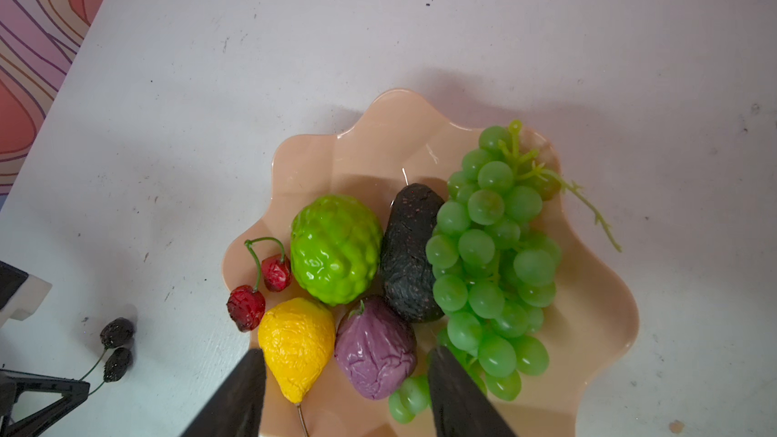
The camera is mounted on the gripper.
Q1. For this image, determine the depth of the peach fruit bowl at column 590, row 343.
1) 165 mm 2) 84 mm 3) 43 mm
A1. 1) 165 mm

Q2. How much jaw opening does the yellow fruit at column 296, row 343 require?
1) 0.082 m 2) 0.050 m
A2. 2) 0.050 m

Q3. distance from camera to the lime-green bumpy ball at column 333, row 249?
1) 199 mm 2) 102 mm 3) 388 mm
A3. 1) 199 mm

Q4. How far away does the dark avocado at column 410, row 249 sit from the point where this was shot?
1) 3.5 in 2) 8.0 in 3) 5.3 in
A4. 2) 8.0 in

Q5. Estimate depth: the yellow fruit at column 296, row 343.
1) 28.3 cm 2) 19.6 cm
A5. 2) 19.6 cm

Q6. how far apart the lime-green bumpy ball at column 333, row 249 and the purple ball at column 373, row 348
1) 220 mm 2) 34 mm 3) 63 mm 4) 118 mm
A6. 3) 63 mm

